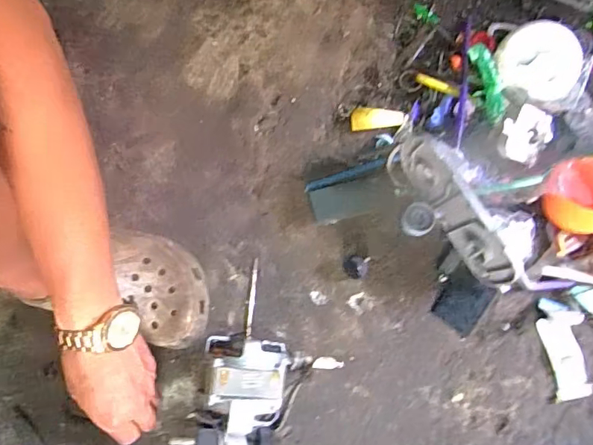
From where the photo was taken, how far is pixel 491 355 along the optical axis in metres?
0.532

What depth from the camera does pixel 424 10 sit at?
623 millimetres

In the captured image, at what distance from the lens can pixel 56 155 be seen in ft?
1.119

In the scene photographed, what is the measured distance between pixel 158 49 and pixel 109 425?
1.472 feet

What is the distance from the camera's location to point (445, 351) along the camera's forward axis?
0.537 m

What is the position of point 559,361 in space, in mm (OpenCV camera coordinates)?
(285, 151, 520)

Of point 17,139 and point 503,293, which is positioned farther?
point 503,293

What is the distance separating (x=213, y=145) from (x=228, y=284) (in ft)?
0.569

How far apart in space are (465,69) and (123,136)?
0.431 meters

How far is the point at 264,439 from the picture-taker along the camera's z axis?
47.7cm

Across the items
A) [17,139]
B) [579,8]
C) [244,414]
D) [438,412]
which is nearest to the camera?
[17,139]

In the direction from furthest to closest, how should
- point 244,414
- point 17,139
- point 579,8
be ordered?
point 579,8
point 244,414
point 17,139

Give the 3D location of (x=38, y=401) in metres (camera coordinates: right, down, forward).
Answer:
(-0.281, 0.194, 0.522)

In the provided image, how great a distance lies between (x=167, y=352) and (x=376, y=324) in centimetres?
23.8

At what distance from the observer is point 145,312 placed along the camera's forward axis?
19.95 inches

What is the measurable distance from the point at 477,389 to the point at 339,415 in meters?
0.155

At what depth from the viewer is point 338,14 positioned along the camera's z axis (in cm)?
62.9

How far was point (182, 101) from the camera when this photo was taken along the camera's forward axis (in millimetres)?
612

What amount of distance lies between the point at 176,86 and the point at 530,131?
427mm

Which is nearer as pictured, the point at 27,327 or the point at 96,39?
the point at 27,327

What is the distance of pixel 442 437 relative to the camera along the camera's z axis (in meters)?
0.518

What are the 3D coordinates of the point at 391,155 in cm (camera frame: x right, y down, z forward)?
(11.1, -7.8, 55.8)
